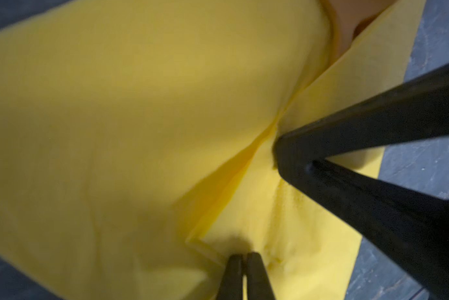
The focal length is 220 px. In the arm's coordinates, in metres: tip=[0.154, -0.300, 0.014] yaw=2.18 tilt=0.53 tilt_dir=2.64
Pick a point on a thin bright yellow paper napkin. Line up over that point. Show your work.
Thin bright yellow paper napkin: pixel (105, 118)
Spot straight below the gripper: (237, 269)
Error right in the picture ≈ -0.041 m
Error up in the picture ≈ 0.063 m
Picture right, in the arm's axes = (cos(yaw), sin(yaw)) = (cos(2.18), sin(2.18)) = (-0.572, 0.820)
Picture up, in the arm's axes = (-sin(yaw), cos(yaw)) = (-0.820, -0.572)
Move = error right × picture right + error up × picture up = -0.041 × (-0.572, 0.820) + 0.063 × (-0.820, -0.572) = (-0.028, -0.070) m
New position = tip + move = (0.154, -0.300) + (-0.028, -0.070) = (0.126, -0.370) m
Distance to move = √((-0.028)² + (-0.070)²) = 0.075 m
Lined up before the move (within 0.02 m)? 0.075 ≥ 0.02, so no
